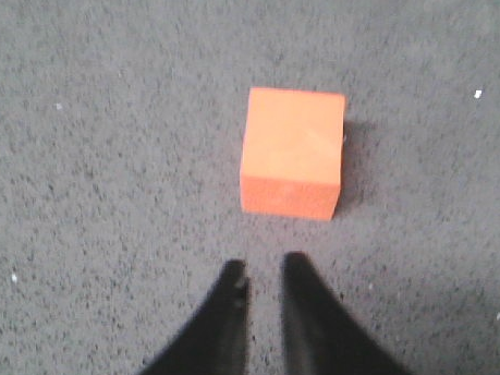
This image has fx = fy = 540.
The distance from the gripper fingertips to the orange cube is what?
Answer: 8.2 inches
